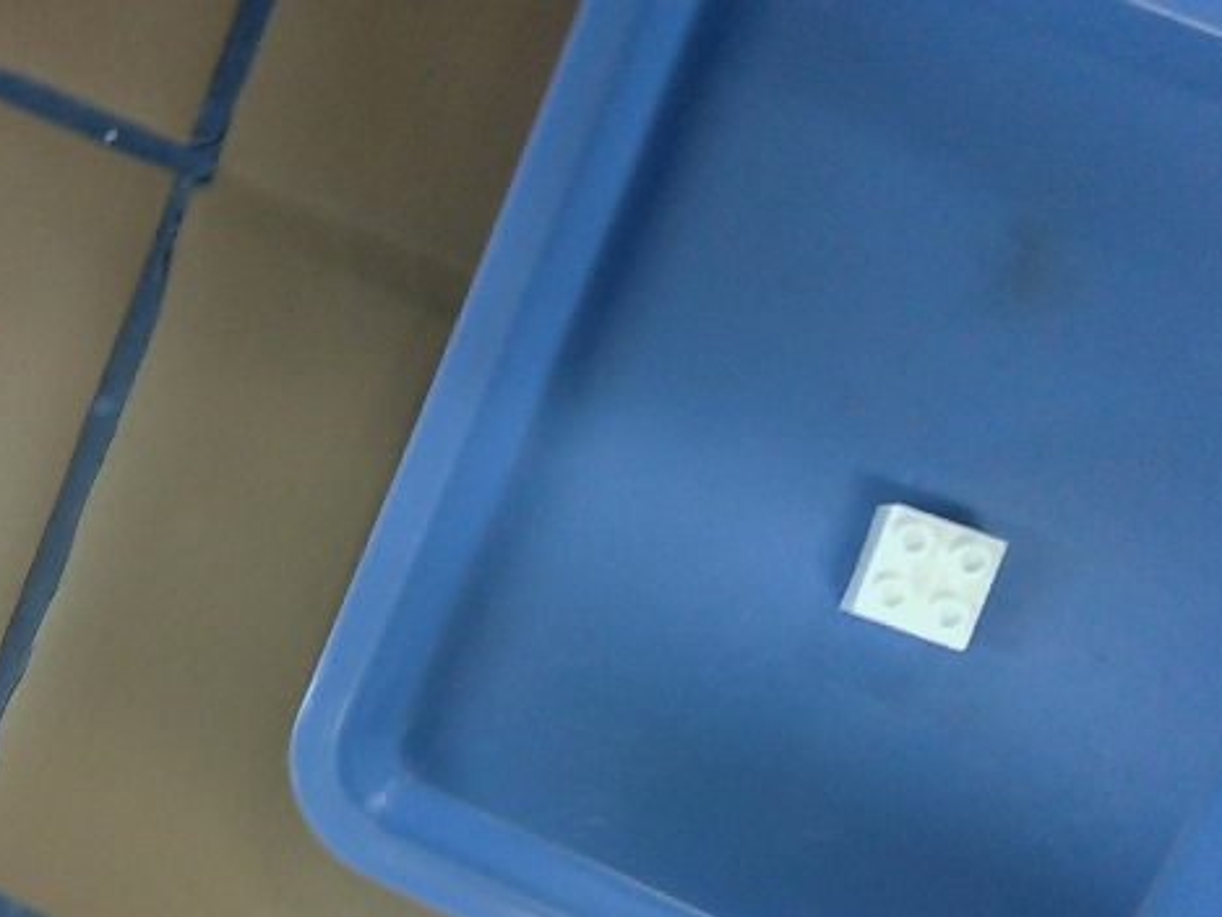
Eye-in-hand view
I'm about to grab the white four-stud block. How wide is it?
roughly 1.5 inches
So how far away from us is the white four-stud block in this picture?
roughly 13.7 inches
